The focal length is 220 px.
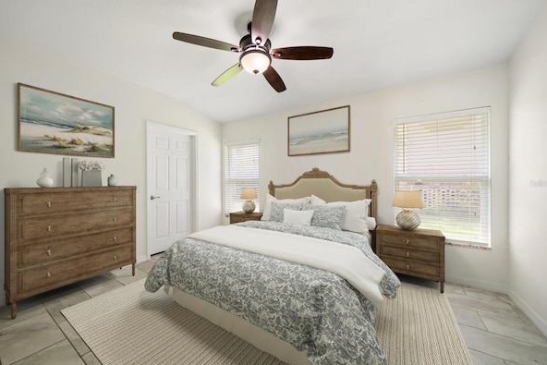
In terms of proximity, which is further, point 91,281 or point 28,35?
point 91,281

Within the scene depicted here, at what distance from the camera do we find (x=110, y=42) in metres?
2.49

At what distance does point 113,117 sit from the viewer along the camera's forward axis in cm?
313

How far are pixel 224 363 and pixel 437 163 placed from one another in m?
3.21

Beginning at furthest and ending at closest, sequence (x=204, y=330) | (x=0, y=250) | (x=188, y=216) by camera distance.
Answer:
1. (x=188, y=216)
2. (x=0, y=250)
3. (x=204, y=330)

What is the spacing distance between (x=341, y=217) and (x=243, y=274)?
1.67m

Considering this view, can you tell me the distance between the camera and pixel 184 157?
14.1ft

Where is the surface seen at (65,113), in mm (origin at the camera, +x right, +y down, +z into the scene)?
(-2574, -853, 2699)

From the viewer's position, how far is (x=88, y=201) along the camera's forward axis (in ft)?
8.41

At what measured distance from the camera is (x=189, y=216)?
4.44 metres

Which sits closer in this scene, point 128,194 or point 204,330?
point 204,330

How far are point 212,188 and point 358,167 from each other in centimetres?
295

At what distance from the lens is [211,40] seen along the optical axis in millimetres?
1877

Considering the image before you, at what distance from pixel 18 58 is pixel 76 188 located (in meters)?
1.50

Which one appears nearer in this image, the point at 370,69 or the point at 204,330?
the point at 204,330

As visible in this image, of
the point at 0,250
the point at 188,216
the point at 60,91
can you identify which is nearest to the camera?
the point at 0,250

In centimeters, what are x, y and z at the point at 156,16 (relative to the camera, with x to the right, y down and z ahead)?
(-114, -161, 215)

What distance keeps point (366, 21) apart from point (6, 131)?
3.83m

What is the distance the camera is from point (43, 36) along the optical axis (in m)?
2.33

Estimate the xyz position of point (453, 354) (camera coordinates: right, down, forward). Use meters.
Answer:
(1.31, 1.26, 1.65)

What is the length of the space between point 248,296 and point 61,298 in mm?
2315

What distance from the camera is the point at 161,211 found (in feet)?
12.8

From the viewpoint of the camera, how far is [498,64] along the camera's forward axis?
8.55 ft
